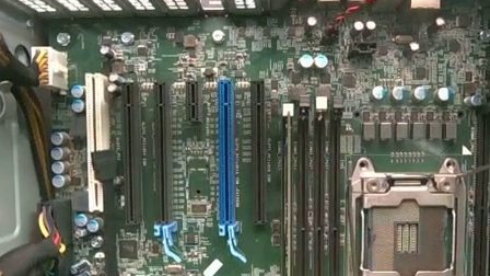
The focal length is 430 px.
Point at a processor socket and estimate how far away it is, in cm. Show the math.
Location: (406, 216)
Edges: (350, 236), (465, 236)
Apparent size = 465 − 350 = 115 px
Physical size ≈ 7.6 cm
Depth = focal length × physical size ÷ apparent size = 430 × 7.6 ÷ 115 = 28.4 cm
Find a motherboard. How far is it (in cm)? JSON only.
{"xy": [296, 148], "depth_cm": 27.9}
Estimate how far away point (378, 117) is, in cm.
27.9
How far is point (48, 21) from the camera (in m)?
0.28
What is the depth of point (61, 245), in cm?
24.5
